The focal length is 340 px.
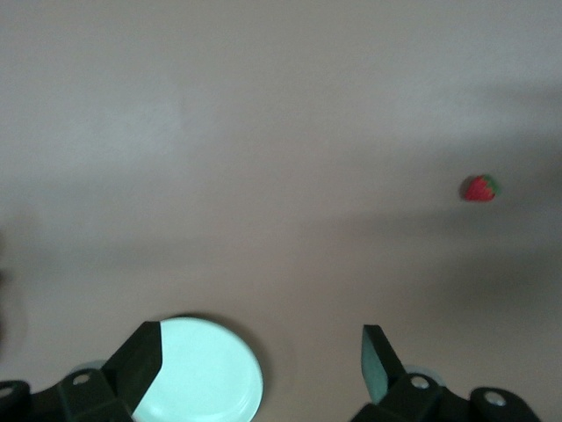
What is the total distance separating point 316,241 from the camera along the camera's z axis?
1.451 feet

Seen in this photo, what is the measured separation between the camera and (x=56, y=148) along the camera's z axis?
16.77 inches

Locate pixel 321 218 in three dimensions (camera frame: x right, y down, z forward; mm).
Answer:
(49, 5, 436)

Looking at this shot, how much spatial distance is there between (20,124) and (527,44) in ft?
2.009

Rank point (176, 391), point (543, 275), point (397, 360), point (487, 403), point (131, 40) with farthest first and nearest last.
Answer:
1. point (176, 391)
2. point (543, 275)
3. point (131, 40)
4. point (397, 360)
5. point (487, 403)

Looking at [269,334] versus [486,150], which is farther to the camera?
[269,334]

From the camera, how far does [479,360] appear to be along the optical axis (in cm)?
47.4

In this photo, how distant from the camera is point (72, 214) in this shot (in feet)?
1.460

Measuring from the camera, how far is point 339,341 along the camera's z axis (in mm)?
473

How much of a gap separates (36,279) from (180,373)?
0.785ft

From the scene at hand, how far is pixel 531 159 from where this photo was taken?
1.357 feet

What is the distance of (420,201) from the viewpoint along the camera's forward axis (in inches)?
16.84

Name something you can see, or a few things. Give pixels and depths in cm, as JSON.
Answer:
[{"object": "plate", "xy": [206, 374], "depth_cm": 48.4}]

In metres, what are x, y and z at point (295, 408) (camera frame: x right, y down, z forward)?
(0.017, 0.286, 0.499)

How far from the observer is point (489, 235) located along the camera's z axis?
1.426 ft

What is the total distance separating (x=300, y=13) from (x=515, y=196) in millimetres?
342

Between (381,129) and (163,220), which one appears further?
(163,220)

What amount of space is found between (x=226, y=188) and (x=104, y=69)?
0.202 meters
